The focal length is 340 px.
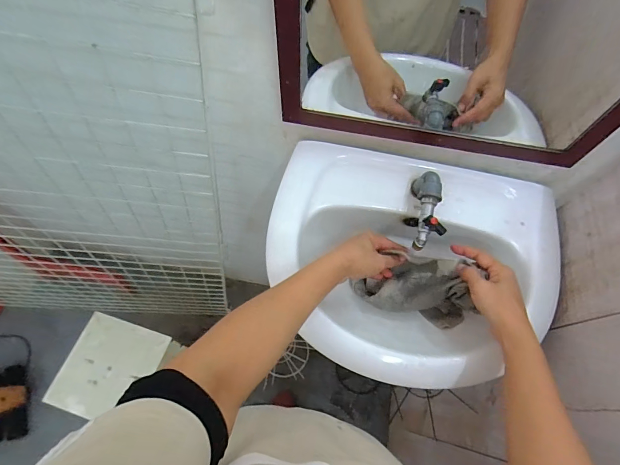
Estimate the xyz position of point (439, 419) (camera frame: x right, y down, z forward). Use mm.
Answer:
(303, 438, 804)

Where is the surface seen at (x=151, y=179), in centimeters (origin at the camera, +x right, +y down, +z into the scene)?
(-25.6, -8.5, 55.5)

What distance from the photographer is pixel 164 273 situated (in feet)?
3.224

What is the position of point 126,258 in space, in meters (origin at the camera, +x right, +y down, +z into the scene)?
(-0.474, 0.066, 0.886)

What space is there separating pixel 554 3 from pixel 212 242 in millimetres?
837

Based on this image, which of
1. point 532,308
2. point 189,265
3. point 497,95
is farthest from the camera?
point 189,265

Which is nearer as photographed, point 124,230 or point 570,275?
point 570,275

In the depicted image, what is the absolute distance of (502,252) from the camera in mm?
520

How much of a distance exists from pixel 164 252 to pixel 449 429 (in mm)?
780

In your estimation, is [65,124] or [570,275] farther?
[570,275]

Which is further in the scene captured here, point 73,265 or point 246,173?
point 73,265

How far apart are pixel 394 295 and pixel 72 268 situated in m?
0.891

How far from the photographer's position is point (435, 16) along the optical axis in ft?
2.604

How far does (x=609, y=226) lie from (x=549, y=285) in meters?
0.108

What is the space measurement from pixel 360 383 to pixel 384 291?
0.860m

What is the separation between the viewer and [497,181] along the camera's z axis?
1.728ft

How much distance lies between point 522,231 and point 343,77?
43.0cm

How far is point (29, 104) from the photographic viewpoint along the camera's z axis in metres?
0.423

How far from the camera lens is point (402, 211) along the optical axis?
0.536m

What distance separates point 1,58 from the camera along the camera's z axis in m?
0.369

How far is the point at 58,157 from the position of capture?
0.506 meters

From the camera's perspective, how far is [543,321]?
0.496 meters

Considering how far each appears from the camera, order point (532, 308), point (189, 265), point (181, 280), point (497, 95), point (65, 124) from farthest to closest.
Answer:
point (181, 280) > point (189, 265) > point (497, 95) > point (532, 308) > point (65, 124)
